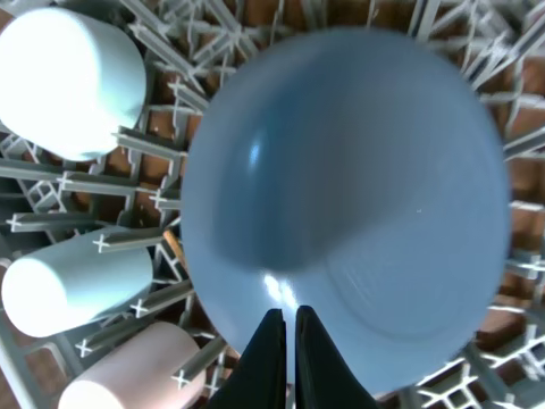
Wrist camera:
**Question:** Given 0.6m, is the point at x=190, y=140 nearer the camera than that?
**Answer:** yes

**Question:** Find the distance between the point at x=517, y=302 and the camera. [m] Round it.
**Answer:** That's 0.26m.

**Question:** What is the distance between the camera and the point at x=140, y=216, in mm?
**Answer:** The point at x=140, y=216 sits about 346mm away.

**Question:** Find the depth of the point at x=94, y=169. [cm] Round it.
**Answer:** 35cm.

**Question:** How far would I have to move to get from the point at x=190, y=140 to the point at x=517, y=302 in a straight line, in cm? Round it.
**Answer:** About 29cm, straight-line.

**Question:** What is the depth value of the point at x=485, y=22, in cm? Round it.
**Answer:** Its depth is about 26cm.

